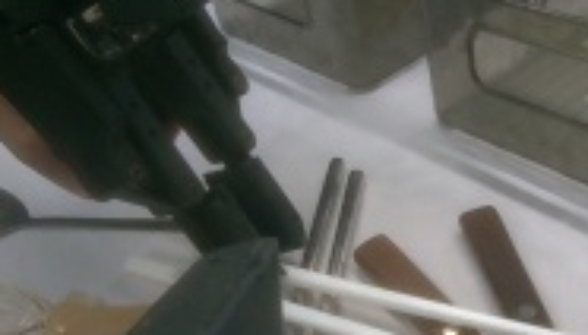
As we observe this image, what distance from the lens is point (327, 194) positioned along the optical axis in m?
0.313

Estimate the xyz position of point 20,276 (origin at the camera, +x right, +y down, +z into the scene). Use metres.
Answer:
(-0.116, 0.049, 0.324)

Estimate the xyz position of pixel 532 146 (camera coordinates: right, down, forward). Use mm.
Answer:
(106, -10, 294)

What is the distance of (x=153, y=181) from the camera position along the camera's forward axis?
0.240m

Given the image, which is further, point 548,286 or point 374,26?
point 374,26

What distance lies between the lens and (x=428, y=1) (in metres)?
0.305

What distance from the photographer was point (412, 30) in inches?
15.34

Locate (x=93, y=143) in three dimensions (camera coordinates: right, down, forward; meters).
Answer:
(-0.060, -0.006, 0.229)

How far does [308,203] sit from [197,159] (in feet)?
0.254

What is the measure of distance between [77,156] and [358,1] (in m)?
0.184

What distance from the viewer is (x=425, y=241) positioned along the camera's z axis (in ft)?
0.909

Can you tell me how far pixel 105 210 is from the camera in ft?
1.150

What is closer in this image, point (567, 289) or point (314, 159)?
point (567, 289)

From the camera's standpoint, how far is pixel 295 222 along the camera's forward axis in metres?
0.278

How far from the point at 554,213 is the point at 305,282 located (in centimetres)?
10.7

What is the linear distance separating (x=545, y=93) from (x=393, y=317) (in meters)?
0.159

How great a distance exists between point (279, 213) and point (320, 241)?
2.7 cm

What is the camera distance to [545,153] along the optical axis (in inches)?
11.36

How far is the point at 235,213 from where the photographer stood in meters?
0.258

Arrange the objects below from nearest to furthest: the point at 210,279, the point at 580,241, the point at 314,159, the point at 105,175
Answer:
the point at 210,279
the point at 105,175
the point at 580,241
the point at 314,159

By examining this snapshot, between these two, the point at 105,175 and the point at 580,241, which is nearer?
the point at 105,175

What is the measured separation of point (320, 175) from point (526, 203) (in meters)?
0.100

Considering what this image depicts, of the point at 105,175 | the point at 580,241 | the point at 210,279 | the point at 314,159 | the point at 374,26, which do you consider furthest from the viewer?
the point at 374,26
